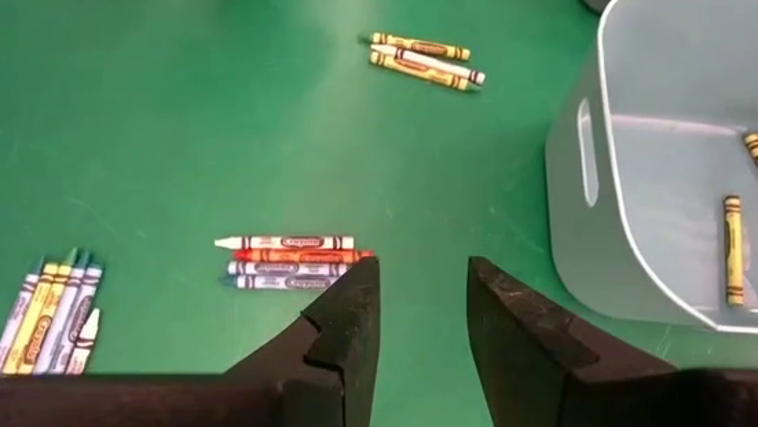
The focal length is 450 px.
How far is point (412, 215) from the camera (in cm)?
31.7
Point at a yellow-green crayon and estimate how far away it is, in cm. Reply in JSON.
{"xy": [732, 201], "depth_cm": 32.1}
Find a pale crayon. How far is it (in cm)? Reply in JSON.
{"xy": [26, 291], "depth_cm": 28.1}
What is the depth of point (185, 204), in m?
0.311
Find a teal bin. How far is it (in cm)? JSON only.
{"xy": [709, 69], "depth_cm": 29.8}
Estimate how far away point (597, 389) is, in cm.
5.4
